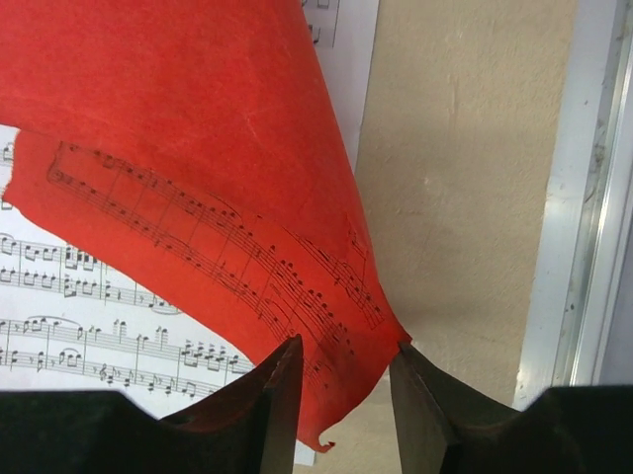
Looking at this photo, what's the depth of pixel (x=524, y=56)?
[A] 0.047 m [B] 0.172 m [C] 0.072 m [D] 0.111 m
B
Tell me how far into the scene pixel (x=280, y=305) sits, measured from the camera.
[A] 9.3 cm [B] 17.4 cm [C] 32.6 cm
B
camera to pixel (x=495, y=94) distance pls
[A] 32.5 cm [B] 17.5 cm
B
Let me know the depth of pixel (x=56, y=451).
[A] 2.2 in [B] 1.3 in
B
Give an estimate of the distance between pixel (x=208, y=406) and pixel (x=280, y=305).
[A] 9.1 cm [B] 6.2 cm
A
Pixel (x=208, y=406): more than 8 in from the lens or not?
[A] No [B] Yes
A
